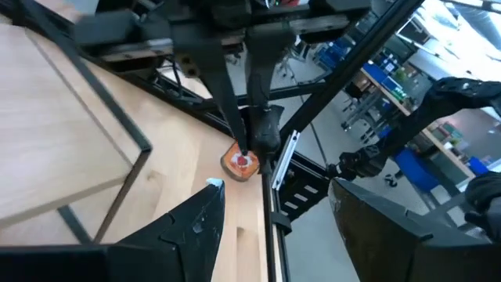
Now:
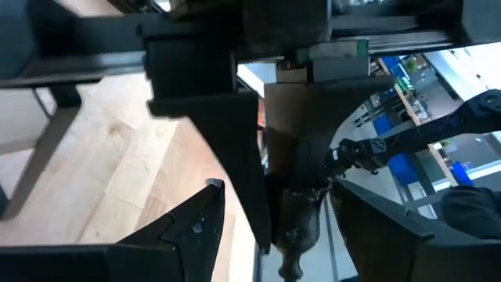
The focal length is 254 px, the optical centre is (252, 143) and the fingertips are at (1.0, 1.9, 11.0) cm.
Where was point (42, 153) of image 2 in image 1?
[124, 189]
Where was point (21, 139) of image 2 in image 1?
[116, 179]
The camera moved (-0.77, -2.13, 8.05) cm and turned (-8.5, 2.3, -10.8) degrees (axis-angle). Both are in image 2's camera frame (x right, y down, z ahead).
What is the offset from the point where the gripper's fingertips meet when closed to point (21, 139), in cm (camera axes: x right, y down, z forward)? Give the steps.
Same point in image 1: (116, 179)
Lens distortion: small
Corrected for the turn = (116, 179) rotated by (8.5, -2.3, 10.8) degrees = (102, 114)
Parallax in x = 102 − 21 = 81 px
Pixels from centre = 102 − 252 = -150 px
Depth = (focal length × move right − pixels from centre × move ahead) / parallax = (254 × (-0.77) − (-150) × 8.05) / 81 = (-195.58 − (-1207.5)) / 81 = 1011.92 / 81 = 12.5 cm
Right of the camera = (x − centre x) × depth / focal length = (21 − 252) × 12.5 / 254 = -11.4 cm
Down from the camera = (y − centre y) × depth / focal length = (139 − 143) × 12.5 / 254 = -0.2 cm
Offset = (right, down, depth) − fingertips = (-11.4, -0.2, 12.5) − (1.0, 1.9, 11.0) = (-12.4, -2.1, 1.5) cm
Between the fingers? no
